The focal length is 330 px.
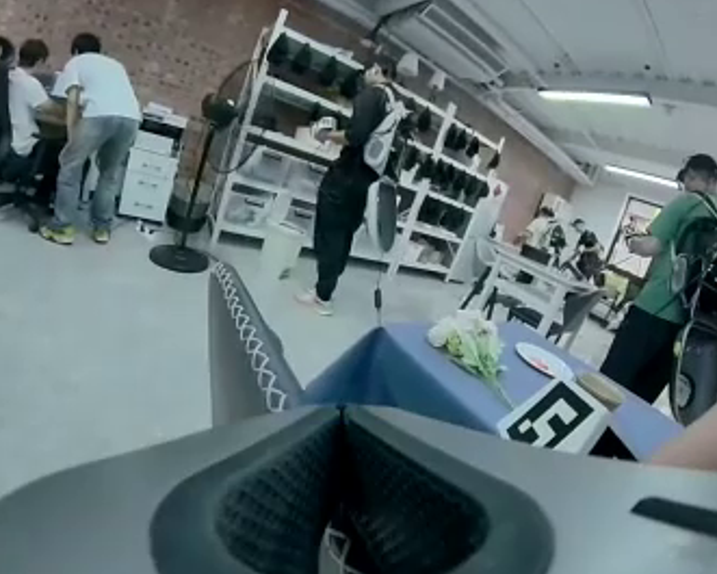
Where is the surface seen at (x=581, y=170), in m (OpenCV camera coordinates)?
(3.988, -1.967, 4.991)

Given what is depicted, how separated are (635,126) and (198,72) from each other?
5384mm

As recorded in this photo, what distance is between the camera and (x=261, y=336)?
0.553 ft

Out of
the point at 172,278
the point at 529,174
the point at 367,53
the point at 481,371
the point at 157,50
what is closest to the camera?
the point at 481,371

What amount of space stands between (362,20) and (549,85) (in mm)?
2257

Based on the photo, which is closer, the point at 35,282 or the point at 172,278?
the point at 35,282

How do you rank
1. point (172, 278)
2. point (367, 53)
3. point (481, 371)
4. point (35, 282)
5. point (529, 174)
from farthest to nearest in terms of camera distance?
1. point (529, 174)
2. point (367, 53)
3. point (172, 278)
4. point (35, 282)
5. point (481, 371)

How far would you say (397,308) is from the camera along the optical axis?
2.924 metres

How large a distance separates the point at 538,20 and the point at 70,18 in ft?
14.095

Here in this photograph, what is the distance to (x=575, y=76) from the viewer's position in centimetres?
289.6

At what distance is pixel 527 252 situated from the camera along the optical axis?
8.260 feet

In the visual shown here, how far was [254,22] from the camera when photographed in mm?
2480

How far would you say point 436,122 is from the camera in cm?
329.4

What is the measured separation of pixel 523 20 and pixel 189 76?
3.269 metres

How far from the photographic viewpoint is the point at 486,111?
4100 mm

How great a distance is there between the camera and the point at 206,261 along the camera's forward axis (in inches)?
86.48

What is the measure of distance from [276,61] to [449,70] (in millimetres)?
2414

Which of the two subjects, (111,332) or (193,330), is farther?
(193,330)

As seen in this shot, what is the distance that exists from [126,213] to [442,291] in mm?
3422

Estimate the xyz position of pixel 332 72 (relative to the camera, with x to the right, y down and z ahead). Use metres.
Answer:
(-0.212, -1.874, 2.499)

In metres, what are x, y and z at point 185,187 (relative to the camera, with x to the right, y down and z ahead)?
(-1.596, -0.895, 2.688)

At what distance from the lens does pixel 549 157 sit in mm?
5138

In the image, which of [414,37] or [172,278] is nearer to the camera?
[172,278]
